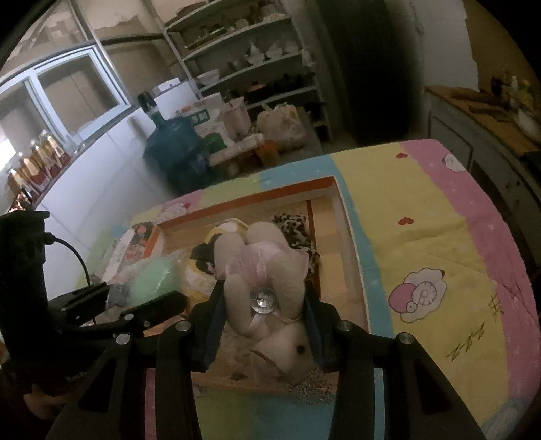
What's the camera's distance to the plush toy at 267,281?
1: 6 centimetres 2: 11 centimetres 3: 3 centimetres 4: 2 centimetres
=> 2
depth of the point at 316,300
1: 10 centimetres 2: 5 centimetres
=> 1
Relative to the point at 162,94, how far back does the point at 232,69 sit?
1: 26 centimetres 2: 39 centimetres
=> 2
